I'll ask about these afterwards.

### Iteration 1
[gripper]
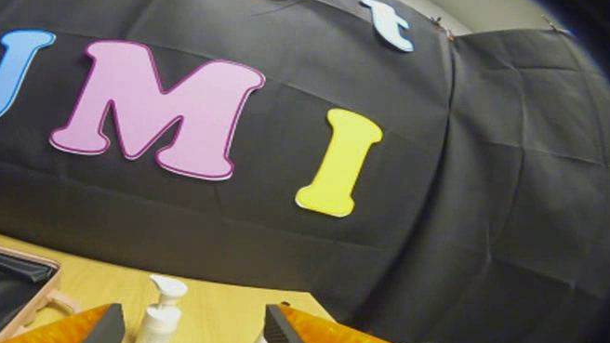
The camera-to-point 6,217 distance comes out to 350 mm.
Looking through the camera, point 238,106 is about 549 mm away.
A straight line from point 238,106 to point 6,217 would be 618 mm long.

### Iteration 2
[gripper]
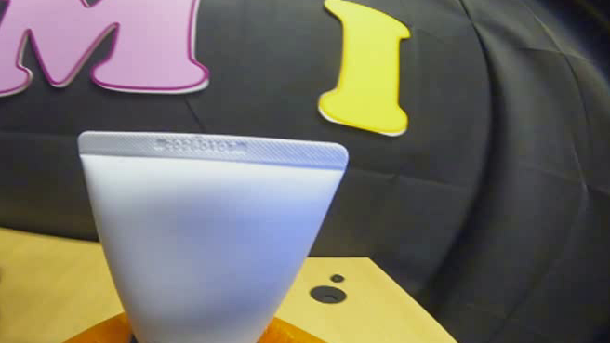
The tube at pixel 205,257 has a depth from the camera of 55 mm.
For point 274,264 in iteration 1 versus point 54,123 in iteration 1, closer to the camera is point 54,123 in iteration 1.

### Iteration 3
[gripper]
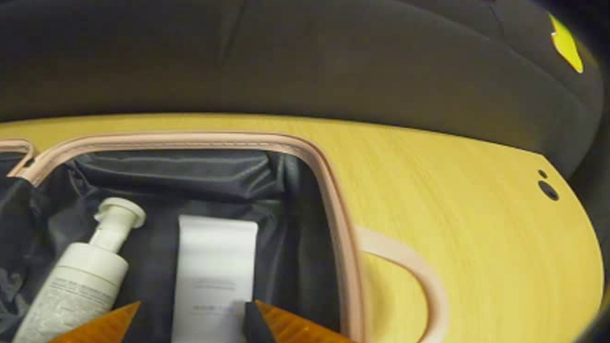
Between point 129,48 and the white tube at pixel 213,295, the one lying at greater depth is point 129,48.
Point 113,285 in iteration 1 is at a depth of 423 mm.
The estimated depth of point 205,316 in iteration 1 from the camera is 458 mm.
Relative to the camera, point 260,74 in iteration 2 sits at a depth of 383 mm.
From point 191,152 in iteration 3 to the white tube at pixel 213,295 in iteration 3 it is 125 mm.
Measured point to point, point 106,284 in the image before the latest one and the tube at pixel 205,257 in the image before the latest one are 330 mm apart.
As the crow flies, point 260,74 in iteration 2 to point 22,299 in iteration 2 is 463 mm.
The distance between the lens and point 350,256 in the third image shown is 153 mm.
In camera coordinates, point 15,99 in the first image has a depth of 316 mm.
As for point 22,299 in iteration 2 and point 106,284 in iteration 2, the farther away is point 106,284 in iteration 2.
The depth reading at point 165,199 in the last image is 206 mm.
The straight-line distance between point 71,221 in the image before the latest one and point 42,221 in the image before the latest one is 65 mm.
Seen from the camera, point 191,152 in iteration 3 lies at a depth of 208 mm.
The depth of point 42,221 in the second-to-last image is 317 mm.
